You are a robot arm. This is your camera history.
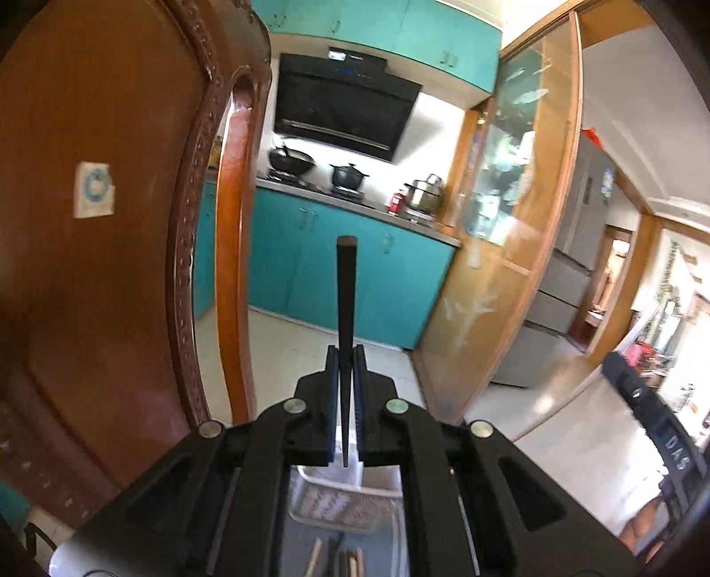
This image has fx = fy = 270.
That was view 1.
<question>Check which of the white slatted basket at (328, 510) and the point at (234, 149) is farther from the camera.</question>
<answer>The white slatted basket at (328, 510)</answer>
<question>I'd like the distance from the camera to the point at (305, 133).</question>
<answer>About 1.67 metres</answer>
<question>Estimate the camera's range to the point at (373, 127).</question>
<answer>About 1.59 metres</answer>
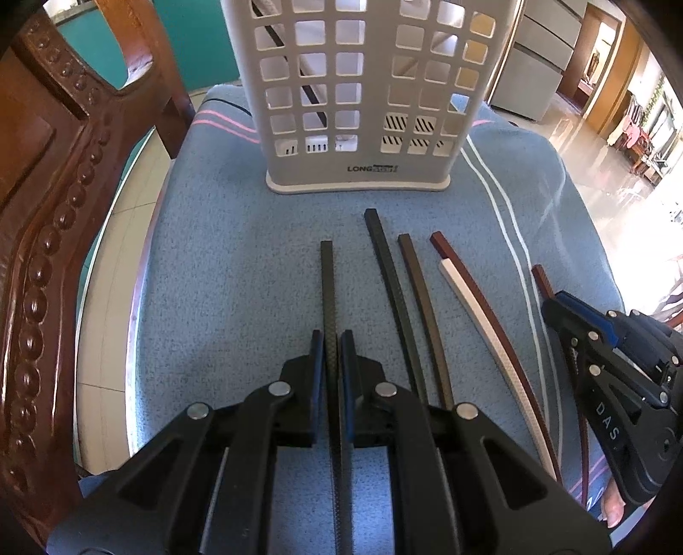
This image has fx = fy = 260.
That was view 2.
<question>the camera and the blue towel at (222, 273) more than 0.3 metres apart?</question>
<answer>No</answer>
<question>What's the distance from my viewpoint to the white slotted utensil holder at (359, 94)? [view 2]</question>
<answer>About 0.11 metres</answer>
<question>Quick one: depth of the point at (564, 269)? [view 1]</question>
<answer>About 1.34 metres</answer>
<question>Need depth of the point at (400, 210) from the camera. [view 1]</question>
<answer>About 1.88 metres</answer>
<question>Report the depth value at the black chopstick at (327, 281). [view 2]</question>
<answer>About 0.14 metres</answer>
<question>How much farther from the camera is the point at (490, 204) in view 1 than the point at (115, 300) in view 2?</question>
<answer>0.67 metres</answer>
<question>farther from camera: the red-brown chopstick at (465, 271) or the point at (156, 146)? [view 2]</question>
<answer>The point at (156, 146)</answer>
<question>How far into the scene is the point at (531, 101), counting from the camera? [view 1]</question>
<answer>About 0.86 metres</answer>
